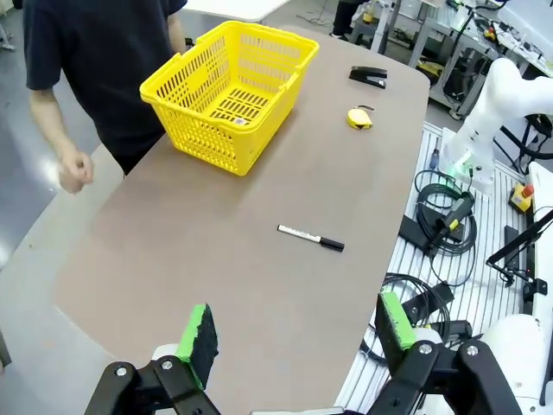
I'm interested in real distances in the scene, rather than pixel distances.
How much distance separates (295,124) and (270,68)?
0.16m

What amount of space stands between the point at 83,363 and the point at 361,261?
139.1cm

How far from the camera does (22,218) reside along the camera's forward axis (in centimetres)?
154.5

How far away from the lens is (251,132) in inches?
19.96

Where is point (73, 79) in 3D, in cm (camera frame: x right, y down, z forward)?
(-49.5, -32.0, 61.1)

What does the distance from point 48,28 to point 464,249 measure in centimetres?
117.3

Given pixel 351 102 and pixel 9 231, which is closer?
pixel 351 102

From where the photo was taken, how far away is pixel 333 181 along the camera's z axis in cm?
69.3

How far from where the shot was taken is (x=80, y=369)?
3.794ft

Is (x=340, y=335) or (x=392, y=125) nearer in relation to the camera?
(x=340, y=335)

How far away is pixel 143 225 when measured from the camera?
606 millimetres

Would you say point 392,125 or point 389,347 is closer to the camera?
point 389,347

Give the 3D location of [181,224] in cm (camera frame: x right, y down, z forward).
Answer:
(-18.8, 3.0, 61.3)

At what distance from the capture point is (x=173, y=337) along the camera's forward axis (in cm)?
50.0

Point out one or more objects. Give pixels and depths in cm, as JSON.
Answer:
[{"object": "basket", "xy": [207, 130], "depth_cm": 54.9}, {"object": "marker", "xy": [311, 238], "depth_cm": 61.4}]

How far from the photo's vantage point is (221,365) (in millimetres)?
484

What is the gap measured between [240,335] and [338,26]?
291.1 cm

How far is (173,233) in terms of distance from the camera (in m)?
0.60
